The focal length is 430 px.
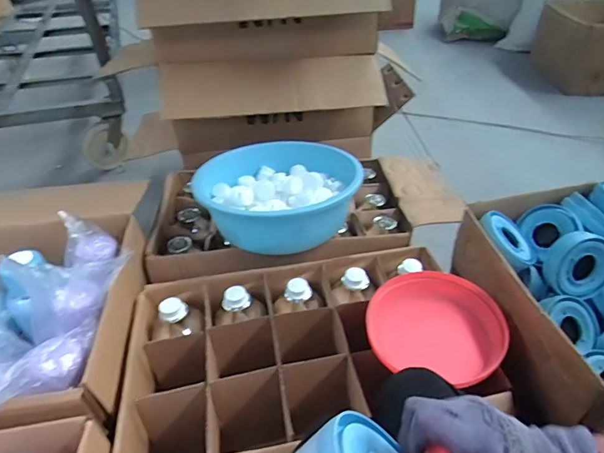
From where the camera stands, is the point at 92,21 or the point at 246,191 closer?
the point at 246,191

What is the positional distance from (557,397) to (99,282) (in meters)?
0.792

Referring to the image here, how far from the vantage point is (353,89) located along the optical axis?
1.161m

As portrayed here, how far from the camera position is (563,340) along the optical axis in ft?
1.994

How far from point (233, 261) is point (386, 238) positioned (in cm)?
34.6

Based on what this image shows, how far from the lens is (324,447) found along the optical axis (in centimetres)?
30.1

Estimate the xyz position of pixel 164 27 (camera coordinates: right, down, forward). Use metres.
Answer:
(-0.327, -0.478, 1.063)

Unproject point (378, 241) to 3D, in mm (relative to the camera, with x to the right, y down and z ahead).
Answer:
(177, 35, 975)

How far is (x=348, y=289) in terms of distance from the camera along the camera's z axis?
871 millimetres

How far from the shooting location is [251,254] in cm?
95.3

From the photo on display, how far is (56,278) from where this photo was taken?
77.0cm

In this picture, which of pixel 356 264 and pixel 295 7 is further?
pixel 295 7

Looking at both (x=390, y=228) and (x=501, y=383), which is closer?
(x=501, y=383)

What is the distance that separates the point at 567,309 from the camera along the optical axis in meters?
0.793

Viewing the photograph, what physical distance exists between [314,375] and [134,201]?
629 millimetres

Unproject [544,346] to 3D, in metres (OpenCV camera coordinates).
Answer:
(0.377, 0.186, 0.647)

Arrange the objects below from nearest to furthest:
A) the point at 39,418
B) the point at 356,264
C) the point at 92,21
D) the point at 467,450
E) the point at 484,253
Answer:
the point at 467,450 < the point at 39,418 < the point at 484,253 < the point at 356,264 < the point at 92,21

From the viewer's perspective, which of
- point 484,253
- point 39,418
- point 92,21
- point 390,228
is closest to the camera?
point 39,418

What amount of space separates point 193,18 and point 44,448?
92.0cm

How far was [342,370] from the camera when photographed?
0.745 meters

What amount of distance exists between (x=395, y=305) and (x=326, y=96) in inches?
24.94

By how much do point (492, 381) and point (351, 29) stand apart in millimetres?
889

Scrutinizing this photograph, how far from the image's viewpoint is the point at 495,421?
0.994 feet
